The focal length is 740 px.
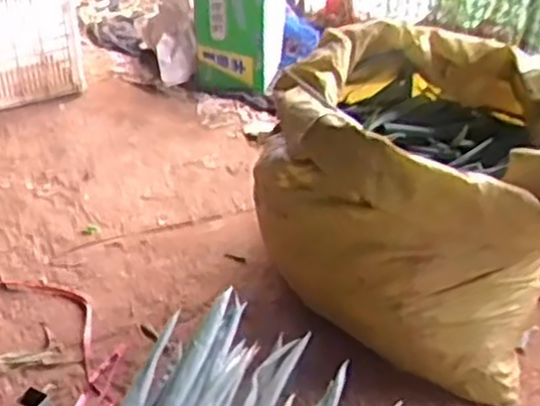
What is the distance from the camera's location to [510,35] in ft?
8.943

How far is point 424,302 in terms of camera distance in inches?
48.65

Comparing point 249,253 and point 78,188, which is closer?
point 249,253

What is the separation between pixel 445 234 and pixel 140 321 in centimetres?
65.2

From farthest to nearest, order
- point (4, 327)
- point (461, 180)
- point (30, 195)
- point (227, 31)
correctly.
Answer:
point (227, 31) → point (30, 195) → point (4, 327) → point (461, 180)

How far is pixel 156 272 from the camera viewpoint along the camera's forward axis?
5.304 ft

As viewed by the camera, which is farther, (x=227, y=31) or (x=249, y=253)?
(x=227, y=31)

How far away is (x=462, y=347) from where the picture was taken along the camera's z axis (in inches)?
49.03

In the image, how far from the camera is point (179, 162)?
2103 mm

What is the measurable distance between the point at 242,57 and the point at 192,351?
1793 mm

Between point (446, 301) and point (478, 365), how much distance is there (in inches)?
4.82

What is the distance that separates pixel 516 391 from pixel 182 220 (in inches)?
34.09

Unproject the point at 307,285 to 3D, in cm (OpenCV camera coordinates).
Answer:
(6.9, 15.5, 140.9)

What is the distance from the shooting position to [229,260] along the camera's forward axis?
5.489 ft

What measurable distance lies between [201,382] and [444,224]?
19.12 inches

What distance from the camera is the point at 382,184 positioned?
3.855ft

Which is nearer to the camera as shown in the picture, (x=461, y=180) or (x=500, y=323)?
(x=461, y=180)

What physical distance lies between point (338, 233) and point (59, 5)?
4.896 ft

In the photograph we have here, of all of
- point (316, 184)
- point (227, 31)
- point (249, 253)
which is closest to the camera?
point (316, 184)

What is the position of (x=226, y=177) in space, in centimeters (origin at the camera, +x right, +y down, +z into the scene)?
(-11.9, -6.9, 204.2)

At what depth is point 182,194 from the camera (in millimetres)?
1930

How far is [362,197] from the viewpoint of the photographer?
119.9 centimetres

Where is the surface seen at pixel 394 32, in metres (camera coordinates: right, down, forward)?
(0.247, -0.341, 1.547)
